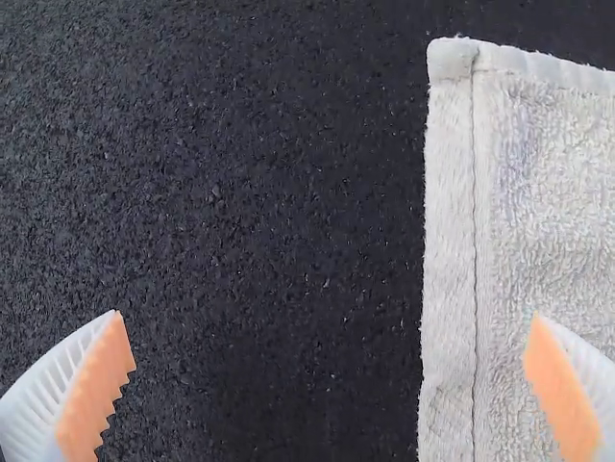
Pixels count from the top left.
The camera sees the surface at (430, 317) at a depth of 125 mm.
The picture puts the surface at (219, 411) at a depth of 123 mm.
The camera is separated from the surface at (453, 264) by 127 mm.
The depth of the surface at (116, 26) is 146 mm.
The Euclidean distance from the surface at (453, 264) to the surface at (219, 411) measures 68 mm.
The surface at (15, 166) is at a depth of 139 mm.
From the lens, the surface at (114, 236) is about 133 mm away.
